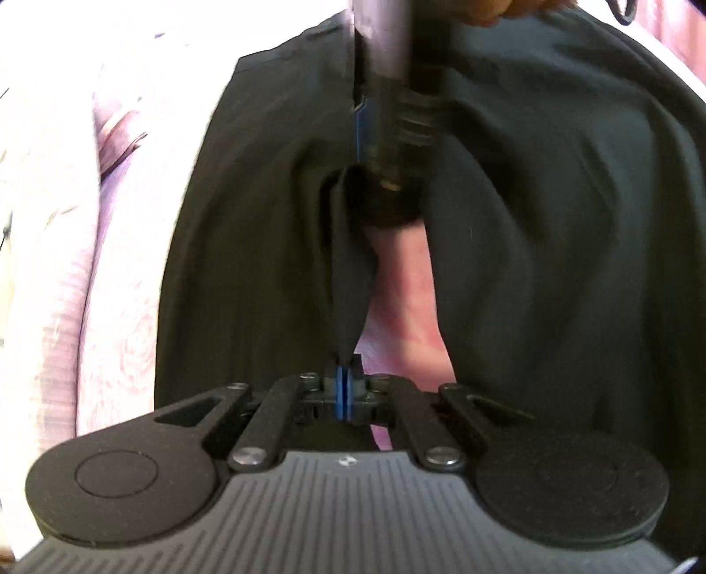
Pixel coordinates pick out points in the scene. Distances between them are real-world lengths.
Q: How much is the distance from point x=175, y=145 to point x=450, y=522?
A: approx. 53.1cm
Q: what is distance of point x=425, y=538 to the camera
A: approx. 4.2cm
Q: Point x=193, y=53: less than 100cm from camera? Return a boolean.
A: true
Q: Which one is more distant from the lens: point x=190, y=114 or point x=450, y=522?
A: point x=190, y=114
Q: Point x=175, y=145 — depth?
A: approx. 41.3cm
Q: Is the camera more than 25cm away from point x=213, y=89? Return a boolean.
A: true
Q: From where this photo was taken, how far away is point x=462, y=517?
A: approx. 4.5cm
